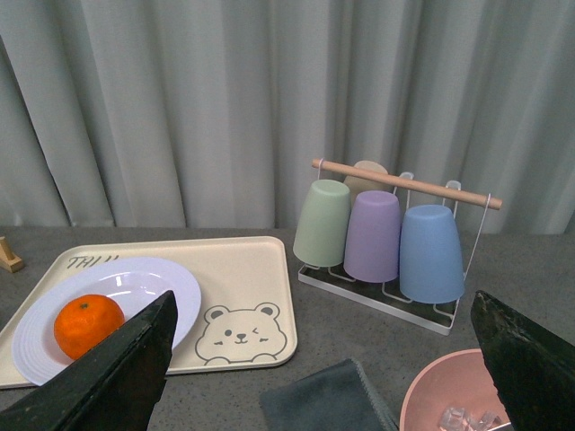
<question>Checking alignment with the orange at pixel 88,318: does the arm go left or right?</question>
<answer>Left</answer>
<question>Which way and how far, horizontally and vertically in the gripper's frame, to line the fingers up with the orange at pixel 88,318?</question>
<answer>Left: 235 millimetres, down: 229 millimetres</answer>
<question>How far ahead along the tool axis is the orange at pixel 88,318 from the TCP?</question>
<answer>217 millimetres</answer>
